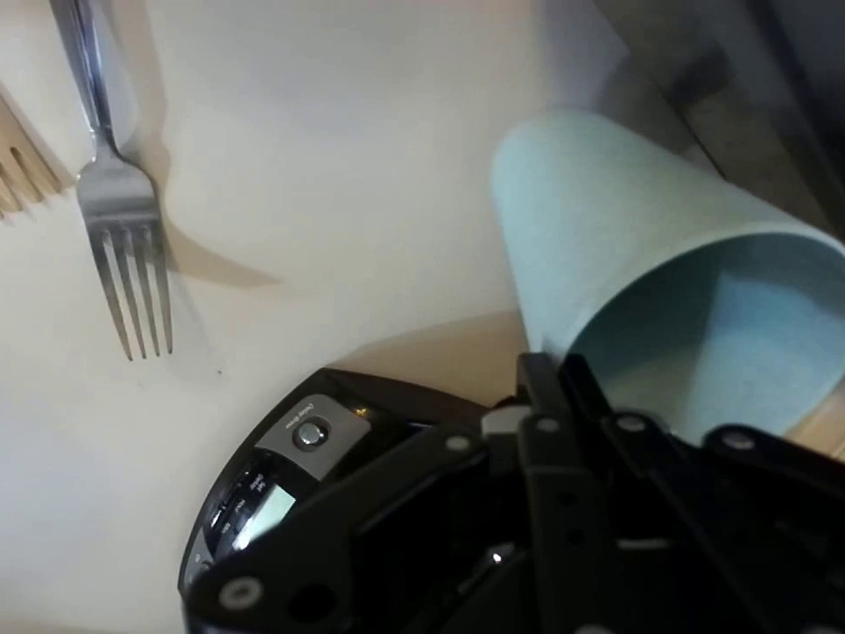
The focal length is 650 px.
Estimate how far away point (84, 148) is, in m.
0.227
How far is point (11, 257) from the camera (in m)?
0.233
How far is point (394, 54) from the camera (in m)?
0.258
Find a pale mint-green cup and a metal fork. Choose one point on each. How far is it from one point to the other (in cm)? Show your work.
Pale mint-green cup: at (681, 284), depth ~ 23.5 cm
Metal fork: at (118, 203), depth ~ 23.6 cm
Gap across the image ~ 20.8 cm
Depth gap = 23.6 - 23.5 = 0.1 cm
Distance = sqrt(gap across the image**2 + depth gap**2) = sqrt(20.8**2 + 0.1**2) = 20.8 cm
